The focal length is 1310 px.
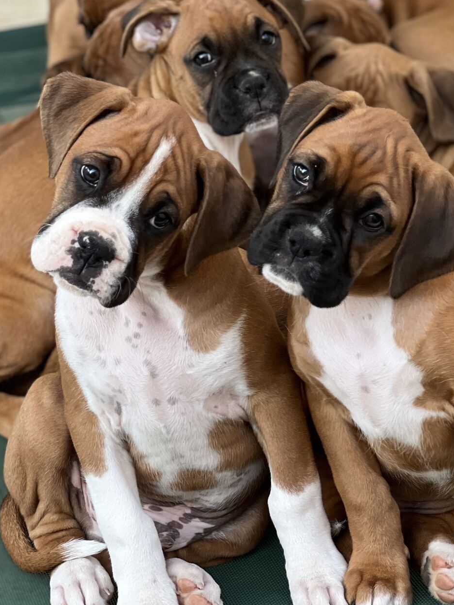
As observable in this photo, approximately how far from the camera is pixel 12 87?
4.79 m

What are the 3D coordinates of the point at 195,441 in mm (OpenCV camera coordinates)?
(-70, 304, 2852)

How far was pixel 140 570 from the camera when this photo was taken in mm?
2735

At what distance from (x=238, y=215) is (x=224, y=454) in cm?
58

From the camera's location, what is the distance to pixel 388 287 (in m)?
2.58

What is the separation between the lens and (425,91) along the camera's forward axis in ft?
11.8

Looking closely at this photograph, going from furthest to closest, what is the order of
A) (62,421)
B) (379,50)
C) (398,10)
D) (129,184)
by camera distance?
1. (398,10)
2. (379,50)
3. (62,421)
4. (129,184)

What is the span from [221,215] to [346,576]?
2.66 ft

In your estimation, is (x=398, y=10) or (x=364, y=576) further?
(x=398, y=10)

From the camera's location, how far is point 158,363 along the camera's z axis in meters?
2.77

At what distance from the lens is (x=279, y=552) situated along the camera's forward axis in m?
3.01

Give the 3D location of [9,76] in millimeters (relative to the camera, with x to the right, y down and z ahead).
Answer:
(-807, -837, 4837)

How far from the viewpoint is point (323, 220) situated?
2446 millimetres

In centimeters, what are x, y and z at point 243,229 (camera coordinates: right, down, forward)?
(3, -15, 262)

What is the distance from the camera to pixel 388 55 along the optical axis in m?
3.64

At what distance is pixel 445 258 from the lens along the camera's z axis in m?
2.48

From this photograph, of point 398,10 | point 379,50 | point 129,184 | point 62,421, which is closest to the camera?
point 129,184

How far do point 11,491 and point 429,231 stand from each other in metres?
1.19

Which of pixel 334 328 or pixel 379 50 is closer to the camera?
pixel 334 328

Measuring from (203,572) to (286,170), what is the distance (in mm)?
923

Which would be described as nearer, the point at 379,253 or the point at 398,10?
the point at 379,253

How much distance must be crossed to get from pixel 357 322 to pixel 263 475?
0.56m

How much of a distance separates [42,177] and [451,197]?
1.34 m
